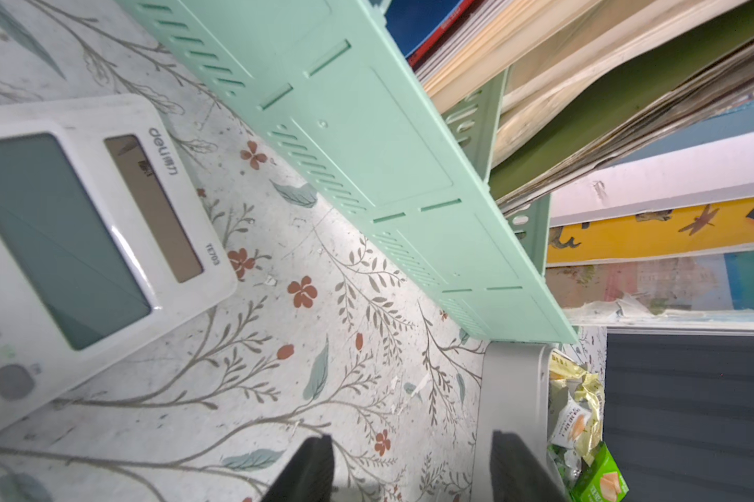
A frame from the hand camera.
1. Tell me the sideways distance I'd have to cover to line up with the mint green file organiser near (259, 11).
left: 5.0 centimetres
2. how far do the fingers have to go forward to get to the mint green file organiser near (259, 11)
about 8.0 centimetres
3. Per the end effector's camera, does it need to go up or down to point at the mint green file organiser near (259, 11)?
up
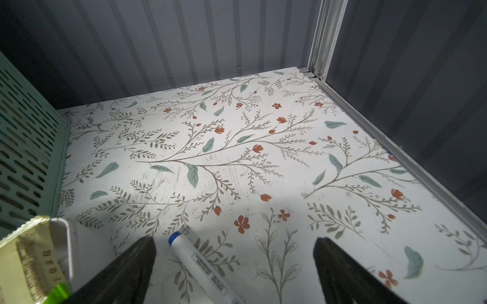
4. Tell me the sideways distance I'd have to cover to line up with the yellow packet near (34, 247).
left: 14.5 centimetres
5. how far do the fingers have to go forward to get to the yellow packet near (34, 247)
about 1.6 centimetres
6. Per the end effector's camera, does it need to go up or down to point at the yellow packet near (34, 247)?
down
